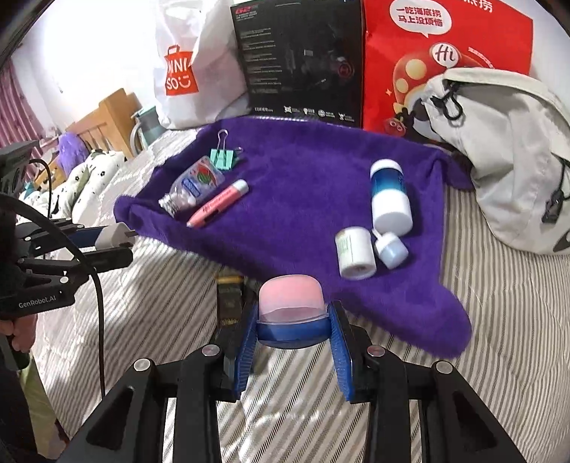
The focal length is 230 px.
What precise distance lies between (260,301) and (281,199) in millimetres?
149

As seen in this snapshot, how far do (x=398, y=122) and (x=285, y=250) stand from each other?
0.241m

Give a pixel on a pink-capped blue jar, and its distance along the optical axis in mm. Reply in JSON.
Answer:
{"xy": [291, 311], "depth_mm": 104}

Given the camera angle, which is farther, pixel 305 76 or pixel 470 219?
pixel 305 76

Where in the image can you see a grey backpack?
[515, 157]

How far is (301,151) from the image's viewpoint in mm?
297

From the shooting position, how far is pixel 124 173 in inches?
15.26

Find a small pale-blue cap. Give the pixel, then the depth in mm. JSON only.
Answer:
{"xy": [391, 249], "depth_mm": 167}

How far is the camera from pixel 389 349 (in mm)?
141

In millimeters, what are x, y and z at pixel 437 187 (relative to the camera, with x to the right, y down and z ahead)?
(149, -46, 190)

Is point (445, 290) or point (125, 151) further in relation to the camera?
point (125, 151)

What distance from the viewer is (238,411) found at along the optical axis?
128 millimetres

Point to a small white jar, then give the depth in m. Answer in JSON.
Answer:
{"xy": [355, 253], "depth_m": 0.163}

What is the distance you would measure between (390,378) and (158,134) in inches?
25.52

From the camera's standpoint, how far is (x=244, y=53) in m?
0.308

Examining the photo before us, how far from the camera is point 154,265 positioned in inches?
8.84

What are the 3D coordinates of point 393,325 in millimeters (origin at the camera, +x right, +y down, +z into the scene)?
(75, 64, 137)

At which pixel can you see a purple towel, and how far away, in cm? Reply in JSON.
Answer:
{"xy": [308, 187], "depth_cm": 25.2}

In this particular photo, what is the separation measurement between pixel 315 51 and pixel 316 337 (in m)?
0.355

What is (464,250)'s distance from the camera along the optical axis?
180 millimetres

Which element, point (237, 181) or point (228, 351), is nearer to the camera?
point (228, 351)

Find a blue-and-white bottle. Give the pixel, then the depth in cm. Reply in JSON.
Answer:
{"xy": [389, 197], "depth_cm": 18.3}

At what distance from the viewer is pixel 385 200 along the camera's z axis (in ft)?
0.601
